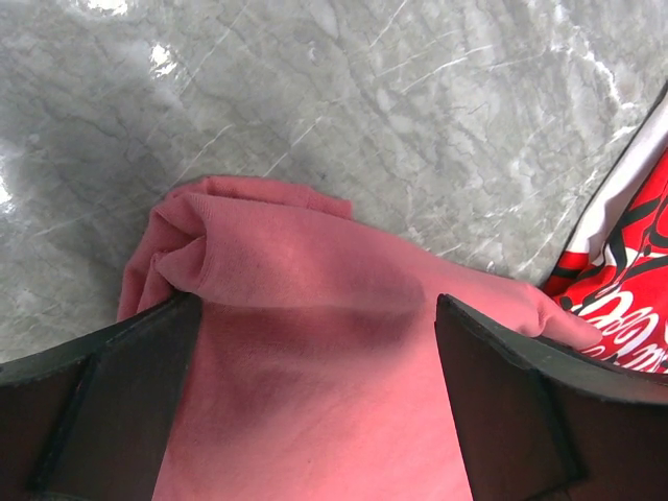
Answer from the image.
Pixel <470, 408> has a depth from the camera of 11.1cm.
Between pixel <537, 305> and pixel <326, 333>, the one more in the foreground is pixel <326, 333>.
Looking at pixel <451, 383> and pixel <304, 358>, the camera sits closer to pixel <451, 383>.
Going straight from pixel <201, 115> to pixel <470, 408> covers 12.4cm.
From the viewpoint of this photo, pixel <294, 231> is 14.4cm away.
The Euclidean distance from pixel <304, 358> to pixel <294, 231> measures 5.6cm.
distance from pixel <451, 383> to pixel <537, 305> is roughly 13.5cm
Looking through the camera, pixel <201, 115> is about 13.7cm away.
